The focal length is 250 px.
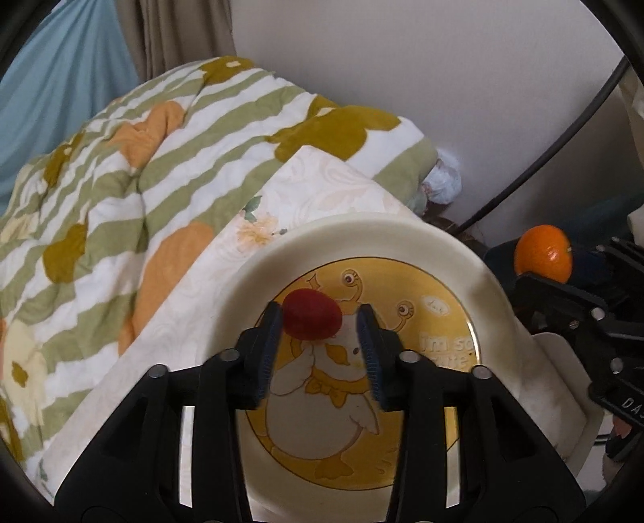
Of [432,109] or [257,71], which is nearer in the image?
[432,109]

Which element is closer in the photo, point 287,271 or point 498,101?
point 287,271

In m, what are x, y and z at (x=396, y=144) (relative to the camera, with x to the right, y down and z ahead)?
(0.123, -0.165, 0.362)

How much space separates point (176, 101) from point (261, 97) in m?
0.24

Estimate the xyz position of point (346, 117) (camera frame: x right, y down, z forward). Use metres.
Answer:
(0.044, -0.215, 0.372)

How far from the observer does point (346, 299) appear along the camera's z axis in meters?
0.15

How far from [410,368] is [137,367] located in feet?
0.60

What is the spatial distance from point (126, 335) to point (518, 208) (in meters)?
0.87

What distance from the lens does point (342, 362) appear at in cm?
13.8

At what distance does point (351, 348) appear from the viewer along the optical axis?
142mm

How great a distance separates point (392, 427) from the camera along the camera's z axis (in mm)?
120

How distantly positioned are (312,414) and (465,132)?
65.0 cm

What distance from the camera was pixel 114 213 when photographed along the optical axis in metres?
0.33

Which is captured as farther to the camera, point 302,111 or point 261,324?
point 302,111

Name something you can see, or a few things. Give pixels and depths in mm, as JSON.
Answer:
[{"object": "small red fruit", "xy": [312, 316], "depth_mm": 127}, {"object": "plate", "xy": [487, 281], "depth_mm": 138}]

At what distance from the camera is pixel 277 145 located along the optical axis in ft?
1.31

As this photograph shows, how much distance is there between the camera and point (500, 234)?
0.59 m

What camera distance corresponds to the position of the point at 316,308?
12.9cm
